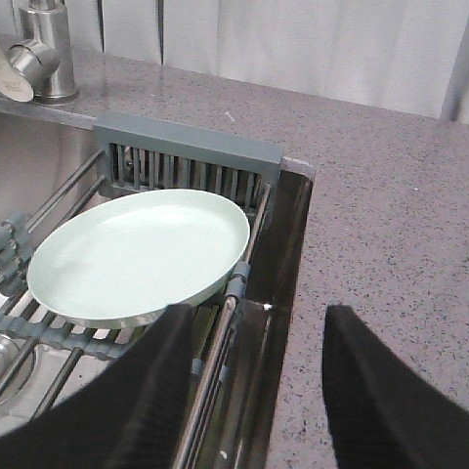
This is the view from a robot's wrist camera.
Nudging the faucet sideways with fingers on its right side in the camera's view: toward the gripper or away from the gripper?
away from the gripper
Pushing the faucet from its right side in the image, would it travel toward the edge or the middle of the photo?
the edge
